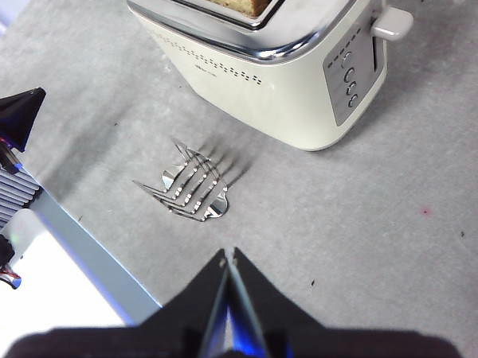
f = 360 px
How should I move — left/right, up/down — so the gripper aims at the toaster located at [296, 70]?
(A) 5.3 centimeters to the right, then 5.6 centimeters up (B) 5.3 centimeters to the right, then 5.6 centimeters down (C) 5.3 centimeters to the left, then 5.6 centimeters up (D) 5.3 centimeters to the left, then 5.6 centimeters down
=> A
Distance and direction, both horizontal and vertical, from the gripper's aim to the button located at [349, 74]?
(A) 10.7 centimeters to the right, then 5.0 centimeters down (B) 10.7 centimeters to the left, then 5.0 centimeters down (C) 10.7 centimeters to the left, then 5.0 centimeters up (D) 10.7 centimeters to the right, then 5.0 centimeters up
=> D
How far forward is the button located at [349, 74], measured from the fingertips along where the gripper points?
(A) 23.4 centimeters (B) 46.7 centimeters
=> A
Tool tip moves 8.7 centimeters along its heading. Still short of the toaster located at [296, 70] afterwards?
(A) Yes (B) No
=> A
